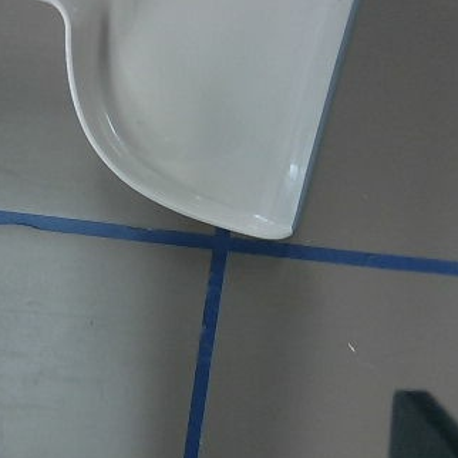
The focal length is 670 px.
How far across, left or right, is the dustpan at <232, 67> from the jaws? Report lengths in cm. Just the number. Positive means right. 3.9
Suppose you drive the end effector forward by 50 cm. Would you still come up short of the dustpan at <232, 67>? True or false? False.
